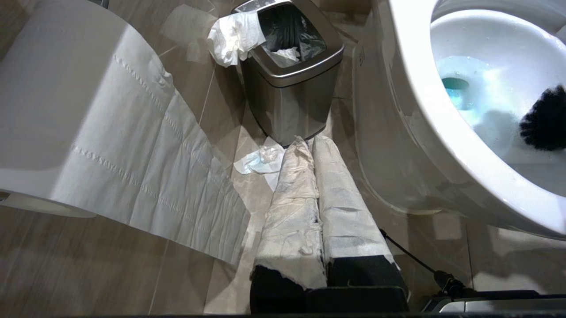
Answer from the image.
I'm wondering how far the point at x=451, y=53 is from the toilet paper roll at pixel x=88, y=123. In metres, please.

0.656

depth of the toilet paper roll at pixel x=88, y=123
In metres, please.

0.144

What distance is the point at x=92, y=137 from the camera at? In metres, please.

0.146

